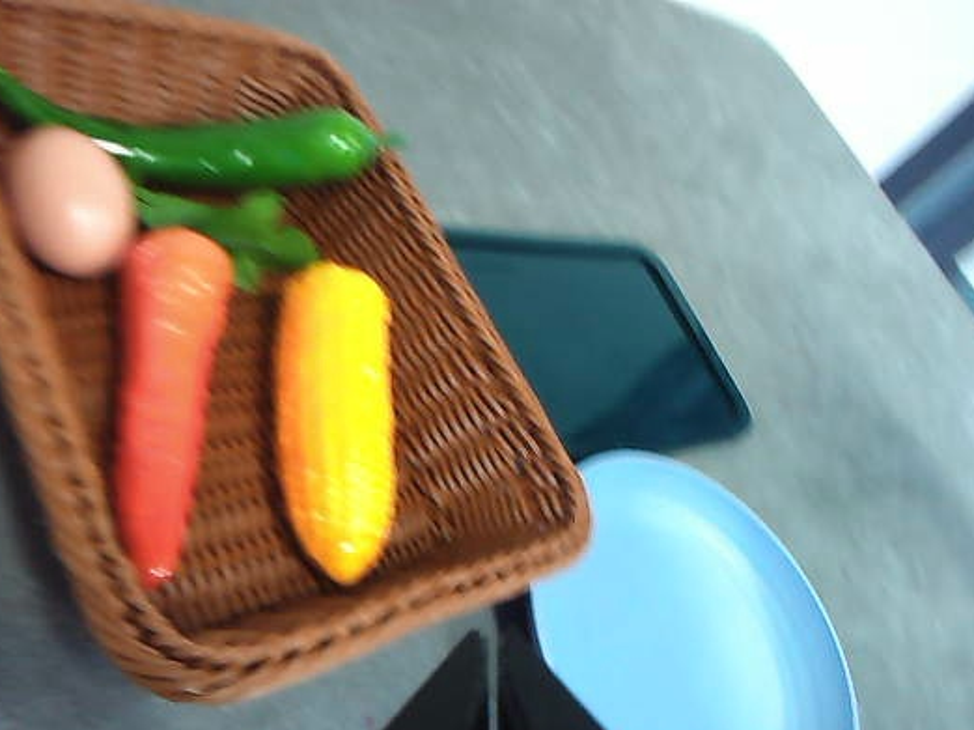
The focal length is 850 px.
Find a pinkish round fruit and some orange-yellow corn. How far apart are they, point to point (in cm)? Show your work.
Pinkish round fruit: at (71, 202), depth ≈ 31.3 cm
Orange-yellow corn: at (334, 422), depth ≈ 31.6 cm
Offset in the image plane ≈ 12.5 cm
Depth offset = 31.6 - 31.3 = 0.3 cm
Straight-line distance = √(offset in the image plane² + depth offset²) = √(12.5² + 0.3²) = 12.5 cm
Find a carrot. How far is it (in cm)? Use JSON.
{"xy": [163, 411], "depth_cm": 29.5}
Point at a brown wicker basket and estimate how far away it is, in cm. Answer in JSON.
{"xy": [461, 467], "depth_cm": 37.1}
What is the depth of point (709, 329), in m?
0.623
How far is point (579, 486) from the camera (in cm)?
35.2
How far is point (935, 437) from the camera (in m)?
0.733
